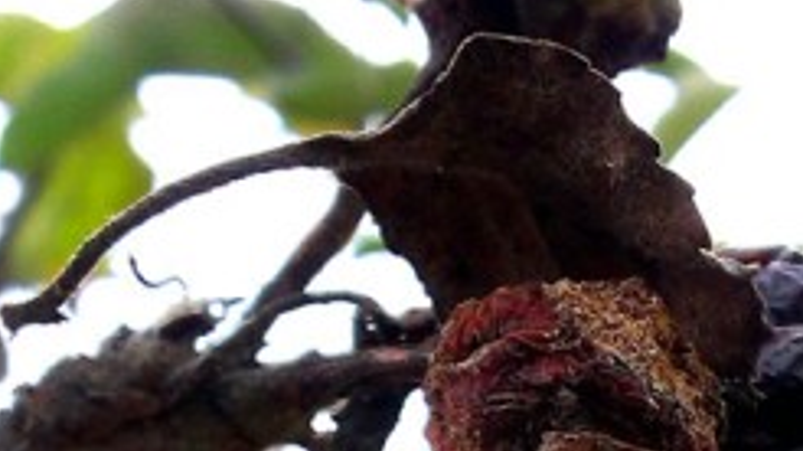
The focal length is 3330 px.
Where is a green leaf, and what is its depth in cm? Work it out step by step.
Position in the image: (194, 47)
Edge pixels: (31, 86), (406, 66)
Size in pixels = √((406 - 31)² + (86 - 66)²) = 376 px
True size ≈ 5.5 cm
Depth = focal length · true size / size in pixels = 3330 · 5.5 / 376 = 48.7 cm
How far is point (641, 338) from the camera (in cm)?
33.3
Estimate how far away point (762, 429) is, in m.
0.356
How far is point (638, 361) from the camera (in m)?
0.329
